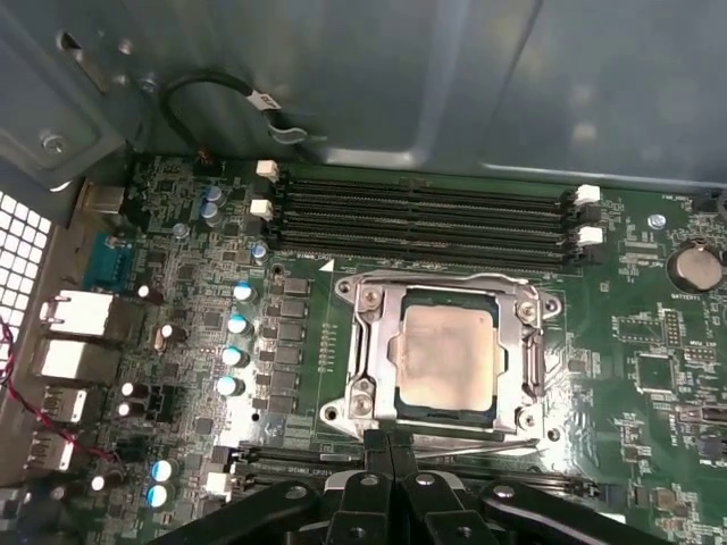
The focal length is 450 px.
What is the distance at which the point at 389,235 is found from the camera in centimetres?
21.3

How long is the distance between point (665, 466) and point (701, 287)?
0.261ft

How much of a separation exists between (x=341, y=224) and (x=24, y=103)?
0.124m

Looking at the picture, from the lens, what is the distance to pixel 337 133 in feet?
0.686

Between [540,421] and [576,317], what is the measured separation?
51 mm

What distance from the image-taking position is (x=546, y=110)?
17.6cm

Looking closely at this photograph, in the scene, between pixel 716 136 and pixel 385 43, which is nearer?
pixel 385 43

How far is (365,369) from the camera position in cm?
19.2

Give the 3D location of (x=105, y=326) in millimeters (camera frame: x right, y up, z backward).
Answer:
(-100, -19, -175)

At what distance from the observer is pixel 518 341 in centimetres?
19.3

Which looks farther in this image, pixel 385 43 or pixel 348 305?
pixel 348 305

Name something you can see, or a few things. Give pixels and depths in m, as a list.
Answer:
- cpu cover [451,293]: 0.202 m

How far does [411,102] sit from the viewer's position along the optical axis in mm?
182

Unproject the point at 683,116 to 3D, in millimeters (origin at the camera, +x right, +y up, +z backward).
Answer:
(124, 62, -171)

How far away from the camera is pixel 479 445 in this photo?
7.29 inches

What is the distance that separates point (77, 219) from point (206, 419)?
0.331 feet

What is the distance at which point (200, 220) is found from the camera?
219 mm

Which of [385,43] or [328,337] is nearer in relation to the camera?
[385,43]
